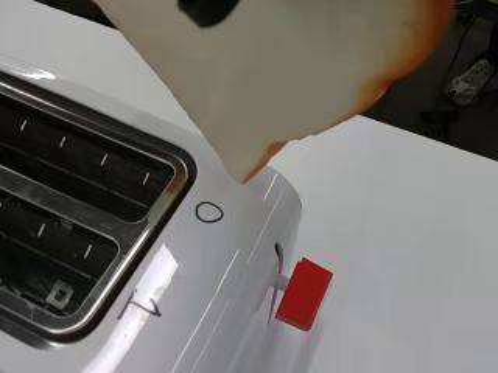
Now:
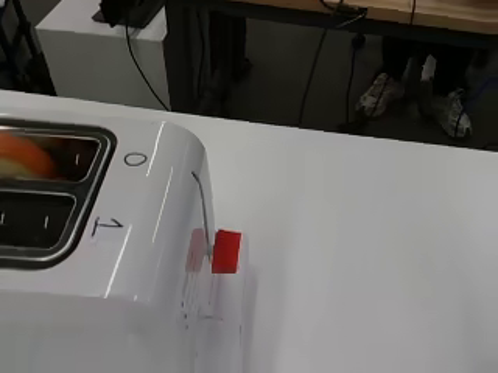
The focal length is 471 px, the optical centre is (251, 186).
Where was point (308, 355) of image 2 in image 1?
out of view
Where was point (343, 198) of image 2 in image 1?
[424, 222]
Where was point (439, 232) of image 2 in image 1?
out of view
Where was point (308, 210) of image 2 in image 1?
[381, 228]
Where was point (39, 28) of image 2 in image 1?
out of view
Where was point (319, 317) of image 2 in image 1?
[369, 361]
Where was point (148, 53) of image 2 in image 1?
out of view
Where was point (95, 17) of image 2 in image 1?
out of view
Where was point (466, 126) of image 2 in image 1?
out of view
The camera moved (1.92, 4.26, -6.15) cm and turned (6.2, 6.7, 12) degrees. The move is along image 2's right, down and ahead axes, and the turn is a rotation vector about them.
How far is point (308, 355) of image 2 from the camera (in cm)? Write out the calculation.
Same point in image 1: out of view, so can't triangulate
Depth by eye ~ 41.5 cm
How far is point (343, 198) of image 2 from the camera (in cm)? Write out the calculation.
Same point in image 1: (424, 222)
Lens distortion: small
Without the rotation = (424, 222) rotated by (-6.2, -6.7, -12) degrees = (374, 241)
Disparity in y = 241 - 198 = 43 px
Pixels from centre = 241 - 186 = 55 px
Depth = (focal length * move down - pixels from centre * move ahead) / disparity = (471 * 4.26 - 55 * (-6.15)) / 43 = (2006.46 - (-338.25)) / 43 = 2344.71 / 43 = 54.5 cm
